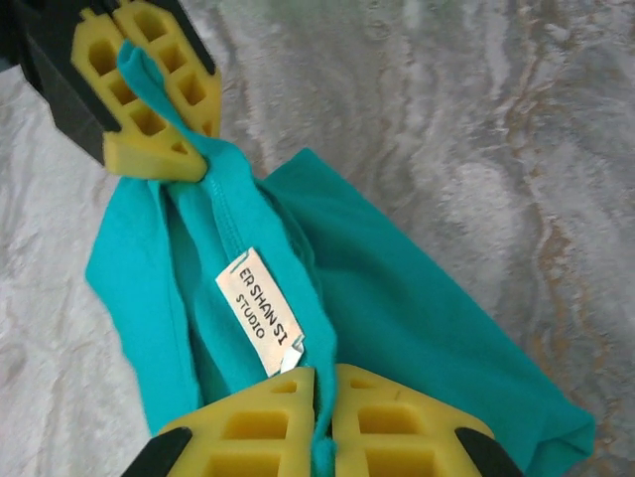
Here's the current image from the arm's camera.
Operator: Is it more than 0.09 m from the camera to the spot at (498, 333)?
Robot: yes
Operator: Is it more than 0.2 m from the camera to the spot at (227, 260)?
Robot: no
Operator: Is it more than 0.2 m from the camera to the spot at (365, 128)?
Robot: yes
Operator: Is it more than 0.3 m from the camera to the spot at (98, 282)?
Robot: no
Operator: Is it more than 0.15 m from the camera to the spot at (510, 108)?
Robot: yes
